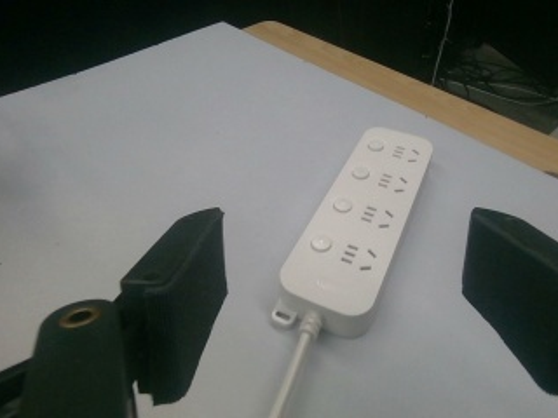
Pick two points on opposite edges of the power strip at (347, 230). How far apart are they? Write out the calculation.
Real span ≈ 6.6 cm
Edge pixels: (312, 218), (396, 248)
Apparent span = √((396 − 312)² + (248 − 218)²) = 89 px
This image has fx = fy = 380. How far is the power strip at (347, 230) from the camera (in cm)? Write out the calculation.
Distance = focal length × real span ÷ apparent span = 380 × 6.6 ÷ 89 = 28.2 cm
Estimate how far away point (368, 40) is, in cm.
141.5
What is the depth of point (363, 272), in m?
0.258
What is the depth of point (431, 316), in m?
0.271
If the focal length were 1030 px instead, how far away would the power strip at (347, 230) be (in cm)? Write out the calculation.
Distance = focal length × real span ÷ apparent span = 1030 × 6.6 ÷ 89 = 76.4 cm
